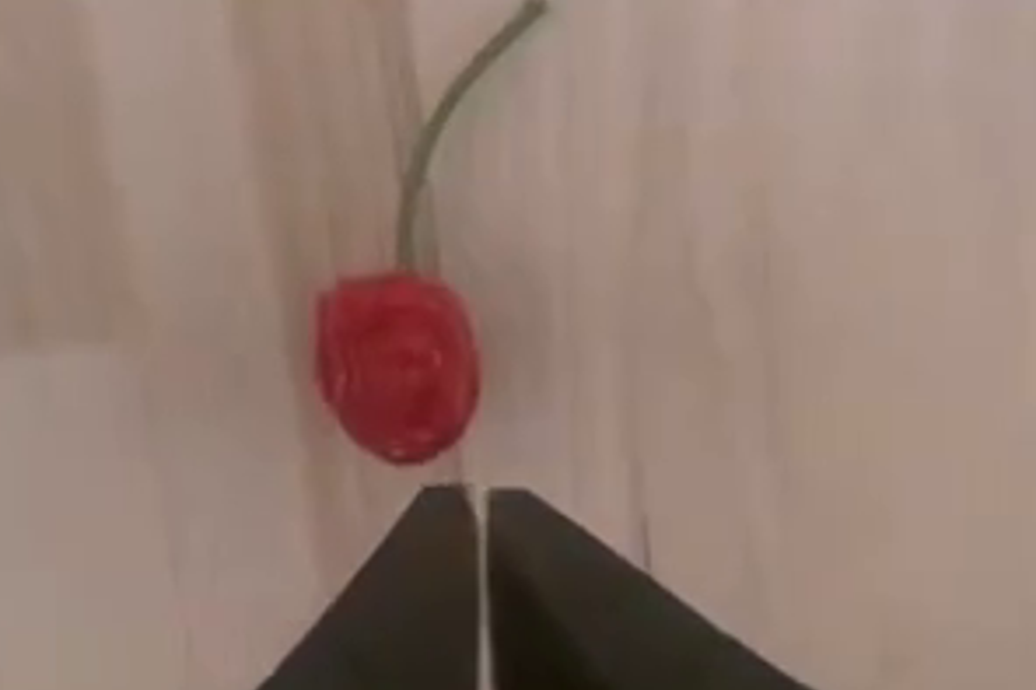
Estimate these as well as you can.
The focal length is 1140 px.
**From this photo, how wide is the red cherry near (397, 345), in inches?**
Approximately 0.9in.

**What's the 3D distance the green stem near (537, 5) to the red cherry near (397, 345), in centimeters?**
Approximately 5.2cm.

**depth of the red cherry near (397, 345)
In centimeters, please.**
Approximately 15.4cm.

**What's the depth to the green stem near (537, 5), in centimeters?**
Approximately 15.9cm.

